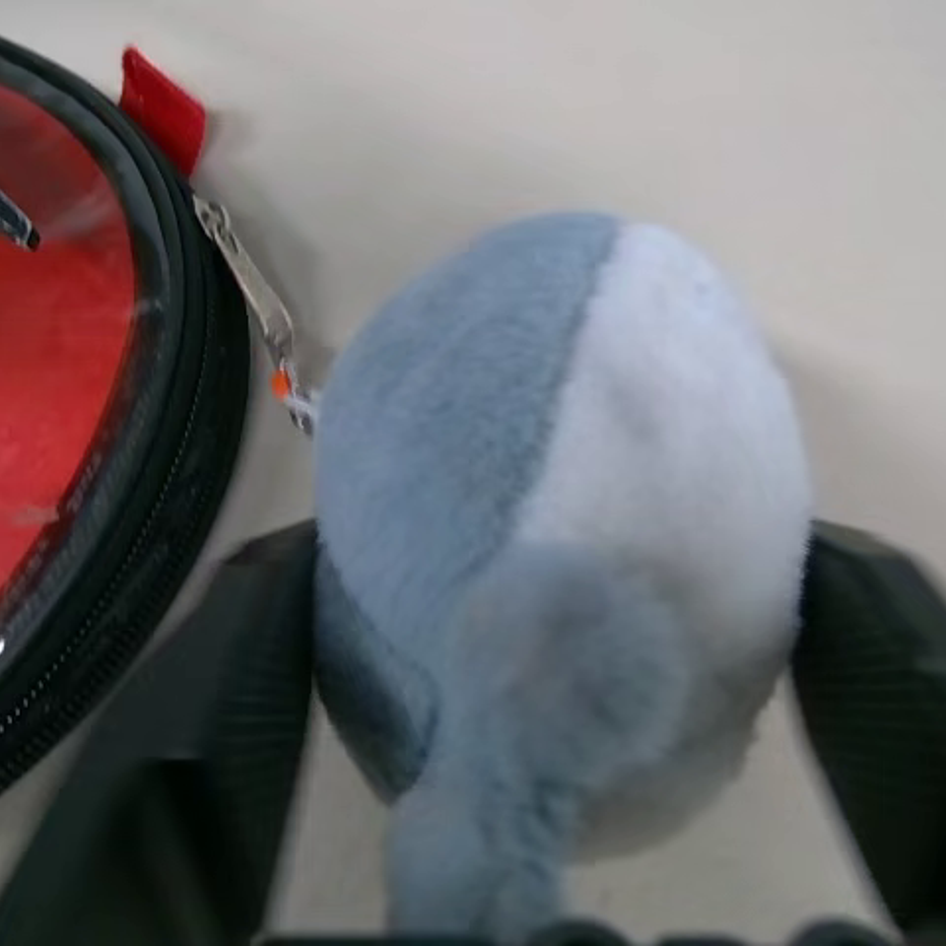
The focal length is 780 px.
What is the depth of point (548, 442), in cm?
7.4
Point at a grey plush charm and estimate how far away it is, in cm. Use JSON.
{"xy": [568, 535], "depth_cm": 7.1}
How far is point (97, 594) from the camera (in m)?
0.13
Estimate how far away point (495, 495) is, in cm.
7.3
